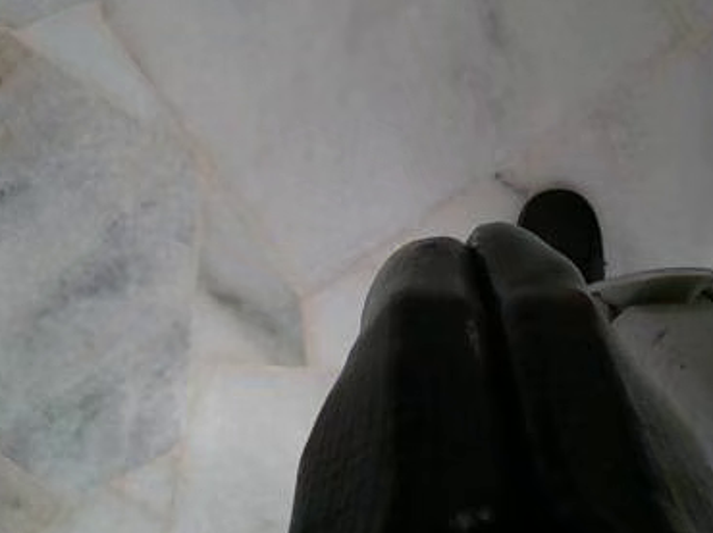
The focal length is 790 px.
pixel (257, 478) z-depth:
69cm
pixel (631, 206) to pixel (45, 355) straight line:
52cm
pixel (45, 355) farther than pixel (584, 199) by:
10cm
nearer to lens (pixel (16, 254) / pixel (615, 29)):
Pixel (615, 29)
